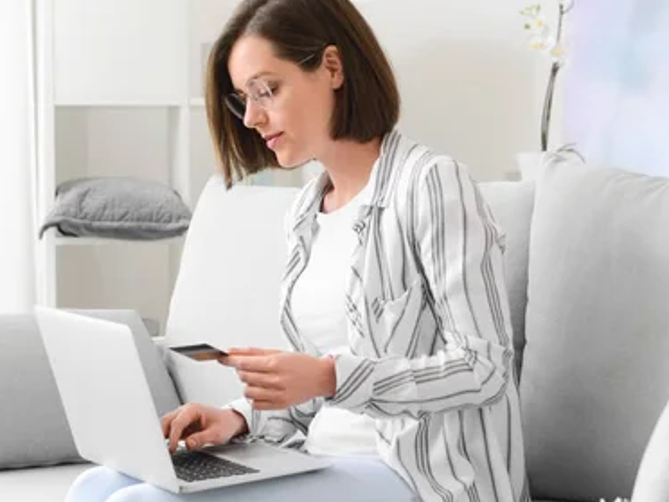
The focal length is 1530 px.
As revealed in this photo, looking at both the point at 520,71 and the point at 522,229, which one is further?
the point at 520,71

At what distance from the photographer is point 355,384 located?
70.0 inches

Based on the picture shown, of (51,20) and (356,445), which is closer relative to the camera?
(356,445)

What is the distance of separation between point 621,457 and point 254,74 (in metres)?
0.68

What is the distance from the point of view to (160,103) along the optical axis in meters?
3.94

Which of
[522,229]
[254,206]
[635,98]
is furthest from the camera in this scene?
[635,98]

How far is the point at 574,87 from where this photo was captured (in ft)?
12.9

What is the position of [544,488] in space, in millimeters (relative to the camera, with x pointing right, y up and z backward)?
(283, -321, -2080)

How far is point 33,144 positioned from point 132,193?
1.38 feet

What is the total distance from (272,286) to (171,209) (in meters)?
1.35

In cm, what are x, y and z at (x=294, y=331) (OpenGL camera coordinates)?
(-5, -11, -206)

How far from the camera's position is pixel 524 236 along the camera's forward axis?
218 cm

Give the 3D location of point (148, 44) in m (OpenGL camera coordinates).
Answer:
(-0.48, 0.53, -3.93)

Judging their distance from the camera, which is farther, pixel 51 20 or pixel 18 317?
pixel 51 20

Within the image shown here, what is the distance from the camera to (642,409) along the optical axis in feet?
6.32

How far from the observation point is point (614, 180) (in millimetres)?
2065

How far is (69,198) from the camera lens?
380 cm

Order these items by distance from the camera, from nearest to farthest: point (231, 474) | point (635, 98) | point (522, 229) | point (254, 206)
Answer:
1. point (231, 474)
2. point (522, 229)
3. point (254, 206)
4. point (635, 98)

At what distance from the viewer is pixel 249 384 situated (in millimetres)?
1770

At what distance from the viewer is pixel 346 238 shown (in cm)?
201

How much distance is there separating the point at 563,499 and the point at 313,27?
717 millimetres

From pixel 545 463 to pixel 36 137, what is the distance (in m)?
2.32

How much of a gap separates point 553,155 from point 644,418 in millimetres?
453
